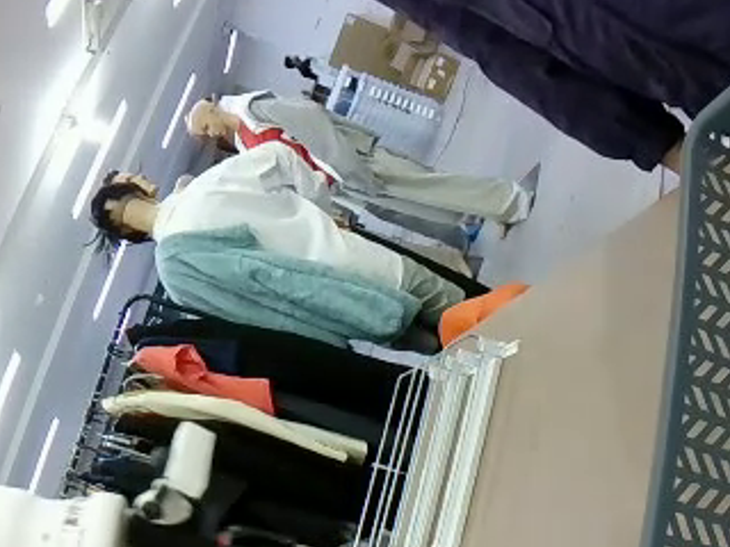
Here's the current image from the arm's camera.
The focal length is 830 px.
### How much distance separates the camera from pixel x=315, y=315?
224 centimeters.

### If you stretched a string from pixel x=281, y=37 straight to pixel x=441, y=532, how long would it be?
523 centimeters.

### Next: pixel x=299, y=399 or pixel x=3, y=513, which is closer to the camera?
Pixel x=3, y=513.

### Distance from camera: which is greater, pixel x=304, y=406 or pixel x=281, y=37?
Pixel x=281, y=37.

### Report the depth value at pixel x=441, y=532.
99 centimeters.

